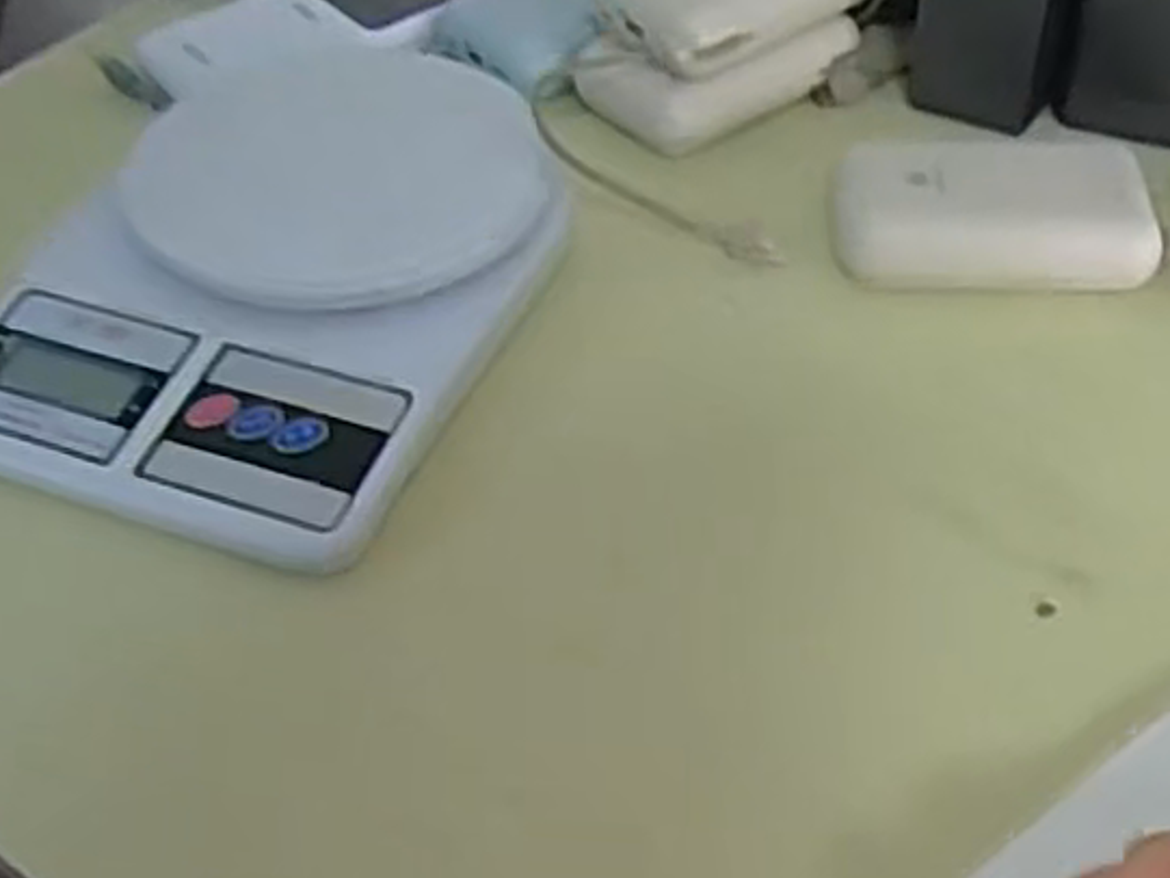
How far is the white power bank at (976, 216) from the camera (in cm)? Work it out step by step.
Edge pixels: (830, 216), (1157, 216)
Actual size ~ 11.1 cm
Apparent size = 1157 - 830 = 327 px
Focal length ~ 1520 px
Distance = focal length * actual size / apparent size = 1520 * 11.1 / 327 = 51.6 cm
